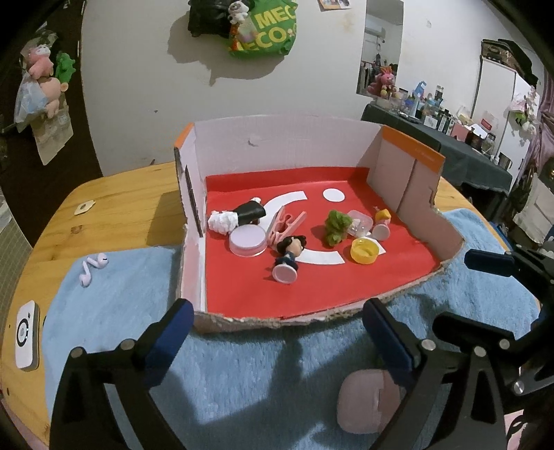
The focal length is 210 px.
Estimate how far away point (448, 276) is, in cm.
19.8
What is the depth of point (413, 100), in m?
0.920
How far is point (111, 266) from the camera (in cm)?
19.1
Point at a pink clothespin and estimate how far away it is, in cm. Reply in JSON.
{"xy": [283, 225], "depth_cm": 23.7}
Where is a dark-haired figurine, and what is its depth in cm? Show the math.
Position in the image: (291, 245)
Edges: (280, 282), (293, 235)
Span in pixels = sqrt((293 - 280)**2 + (282 - 235)**2) = 49 px
Physical span ~ 4.7 cm
Distance from the camera = focal length * physical span / span in pixels = 210 * 4.7 / 49 = 20.1 cm
